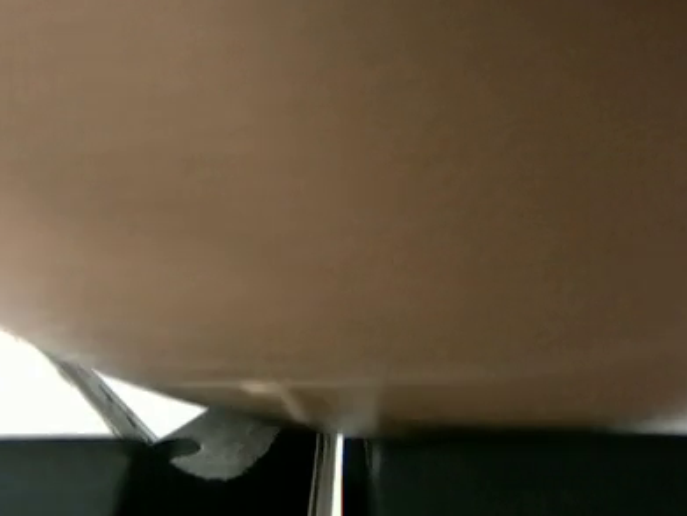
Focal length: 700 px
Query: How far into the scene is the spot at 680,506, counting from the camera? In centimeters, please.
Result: 3.1 cm
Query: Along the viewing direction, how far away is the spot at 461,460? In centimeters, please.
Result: 3.3 cm
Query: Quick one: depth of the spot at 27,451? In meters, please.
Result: 0.034 m
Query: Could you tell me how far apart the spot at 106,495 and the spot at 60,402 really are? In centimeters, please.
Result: 29.5 cm
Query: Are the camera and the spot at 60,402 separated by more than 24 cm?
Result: Yep
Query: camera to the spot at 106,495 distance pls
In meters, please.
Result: 0.032 m
